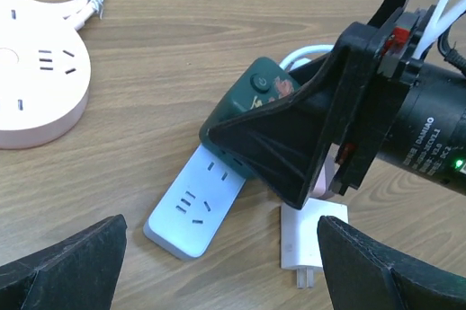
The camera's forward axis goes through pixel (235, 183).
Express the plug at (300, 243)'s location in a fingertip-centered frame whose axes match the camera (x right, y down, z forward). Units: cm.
(5.6, 3.1, 12.5)
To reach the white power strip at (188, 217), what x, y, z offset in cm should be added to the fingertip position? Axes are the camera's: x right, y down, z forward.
(-2.6, 0.6, 9.0)
